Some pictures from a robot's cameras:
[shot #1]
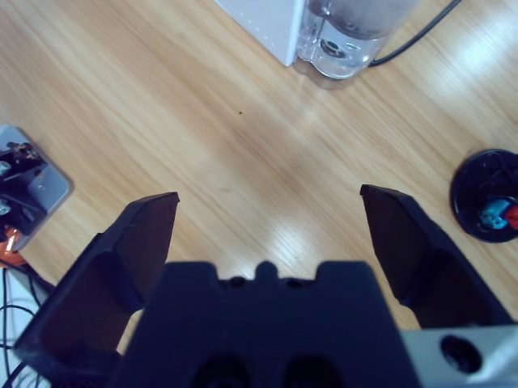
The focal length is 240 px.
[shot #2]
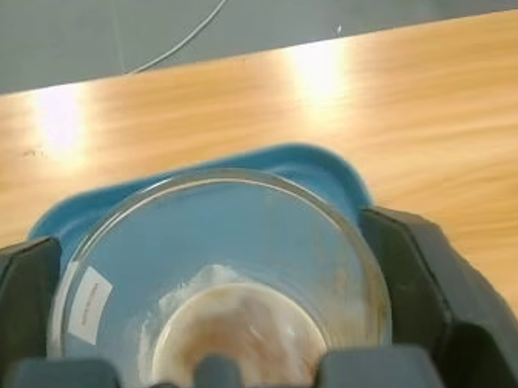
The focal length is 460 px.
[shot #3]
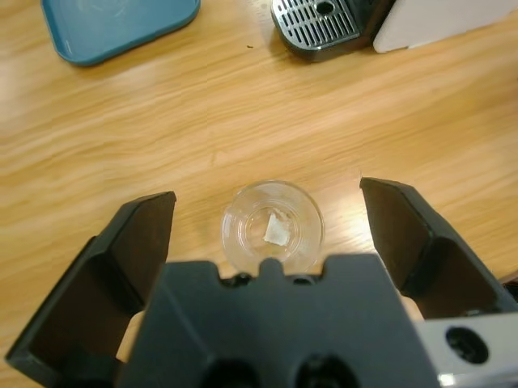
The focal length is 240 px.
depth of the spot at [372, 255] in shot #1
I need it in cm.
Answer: 28.3
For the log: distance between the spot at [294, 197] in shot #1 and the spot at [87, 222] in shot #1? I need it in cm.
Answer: 24.6
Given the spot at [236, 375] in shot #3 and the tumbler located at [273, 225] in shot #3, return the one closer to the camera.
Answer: spot at [236, 375] in shot #3
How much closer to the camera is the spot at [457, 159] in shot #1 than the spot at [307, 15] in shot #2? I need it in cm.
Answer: 121.0
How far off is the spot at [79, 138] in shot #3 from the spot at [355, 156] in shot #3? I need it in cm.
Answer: 29.5
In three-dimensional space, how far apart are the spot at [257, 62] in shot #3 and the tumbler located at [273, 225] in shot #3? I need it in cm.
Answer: 18.2
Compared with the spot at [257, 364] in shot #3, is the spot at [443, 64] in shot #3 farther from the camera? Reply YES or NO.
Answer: YES
